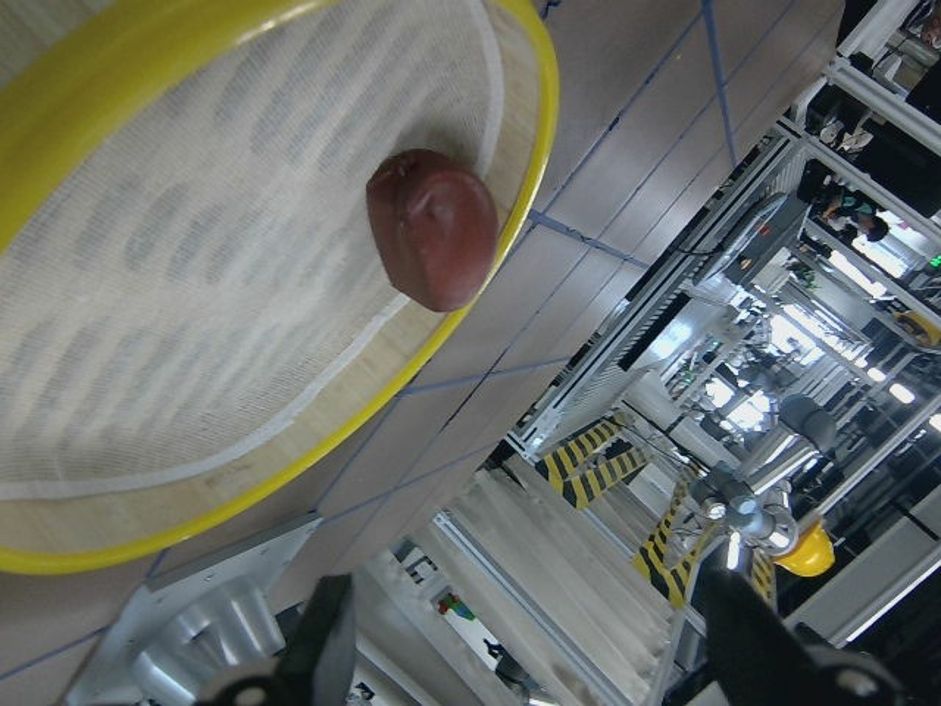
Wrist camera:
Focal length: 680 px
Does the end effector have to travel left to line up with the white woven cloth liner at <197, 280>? yes
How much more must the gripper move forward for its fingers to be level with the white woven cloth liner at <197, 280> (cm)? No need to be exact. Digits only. 7
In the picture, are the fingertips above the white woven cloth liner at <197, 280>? no
